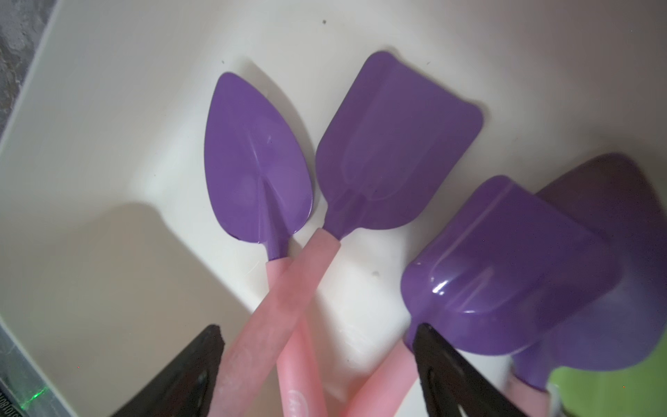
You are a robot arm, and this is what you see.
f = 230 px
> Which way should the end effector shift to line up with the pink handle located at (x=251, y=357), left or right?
left
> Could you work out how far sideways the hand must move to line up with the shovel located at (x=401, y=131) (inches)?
1.7 inches right
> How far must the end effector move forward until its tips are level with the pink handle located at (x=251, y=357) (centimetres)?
1.0 centimetres
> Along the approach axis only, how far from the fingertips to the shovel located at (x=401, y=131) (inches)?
3.0 inches
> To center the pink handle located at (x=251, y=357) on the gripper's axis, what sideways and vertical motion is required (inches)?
1.5 inches left; 1.1 inches down
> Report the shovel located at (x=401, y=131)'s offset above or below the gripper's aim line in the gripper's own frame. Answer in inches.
2.5 inches up
